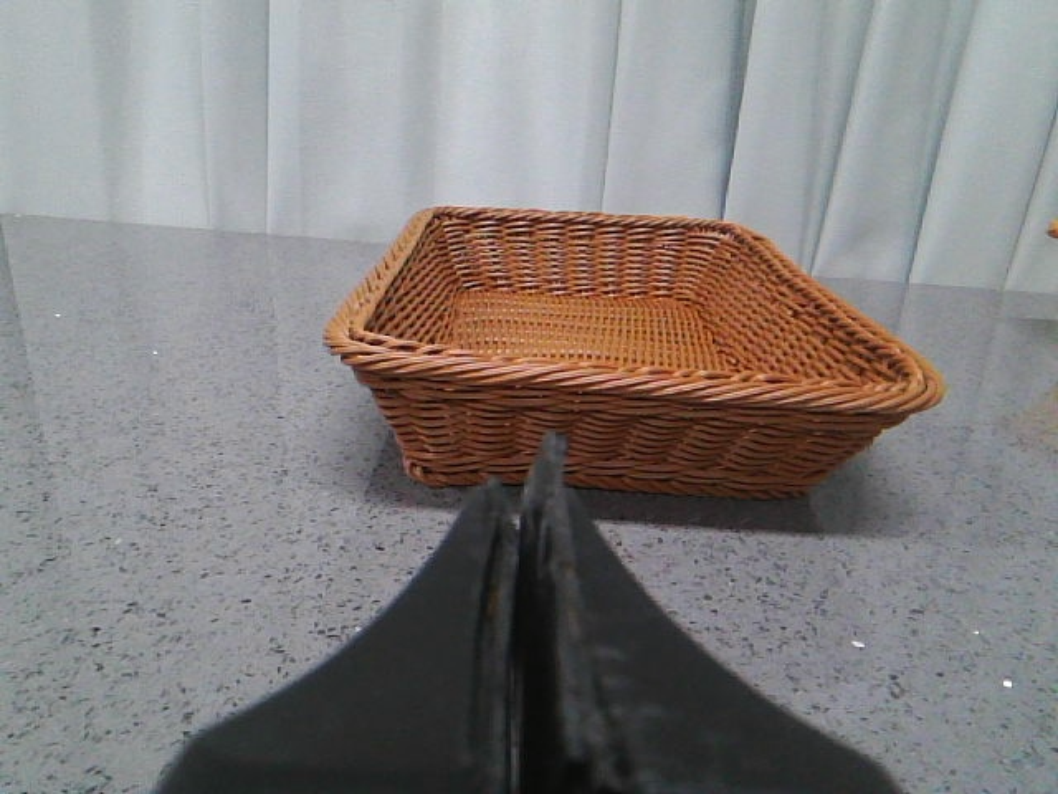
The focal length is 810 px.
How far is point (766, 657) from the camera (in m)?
0.255
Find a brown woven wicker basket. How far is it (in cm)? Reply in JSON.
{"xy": [637, 373], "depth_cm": 29.5}
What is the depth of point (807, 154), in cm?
74.8
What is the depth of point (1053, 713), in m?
0.240
